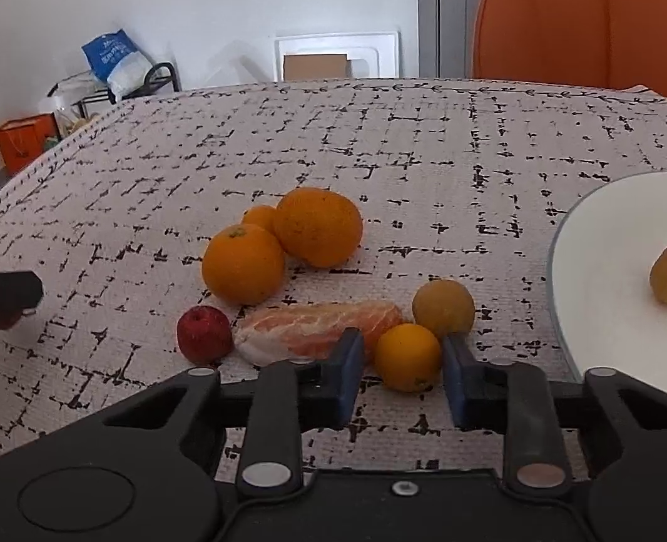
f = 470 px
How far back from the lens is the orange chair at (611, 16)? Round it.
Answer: approximately 55 centimetres
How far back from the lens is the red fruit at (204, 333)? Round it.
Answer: approximately 19 centimetres
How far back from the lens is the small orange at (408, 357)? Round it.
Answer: approximately 16 centimetres
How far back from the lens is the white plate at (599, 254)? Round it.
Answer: approximately 17 centimetres
